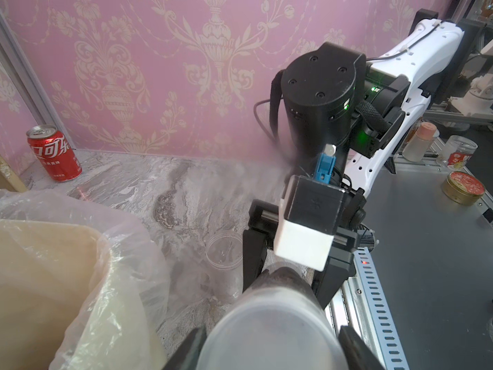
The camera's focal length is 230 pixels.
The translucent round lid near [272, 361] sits eight centimetres from the camera.
